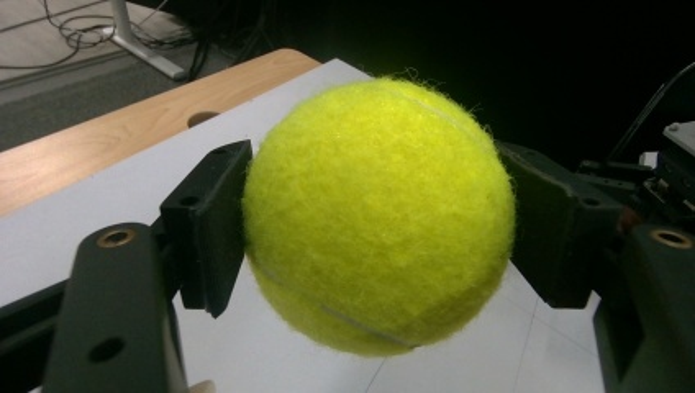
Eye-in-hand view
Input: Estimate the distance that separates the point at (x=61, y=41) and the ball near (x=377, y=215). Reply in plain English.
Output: Straight-line distance, the point at (x=61, y=41) to the ball near (x=377, y=215): 2.189 m.
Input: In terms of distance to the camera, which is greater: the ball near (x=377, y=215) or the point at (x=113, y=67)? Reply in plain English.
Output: Between the ball near (x=377, y=215) and the point at (x=113, y=67), the more distant from the lens is the point at (x=113, y=67).
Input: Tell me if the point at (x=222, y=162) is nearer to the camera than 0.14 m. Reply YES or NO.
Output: YES.
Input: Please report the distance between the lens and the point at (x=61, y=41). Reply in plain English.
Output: The distance from the camera to the point at (x=61, y=41) is 1.646 m.
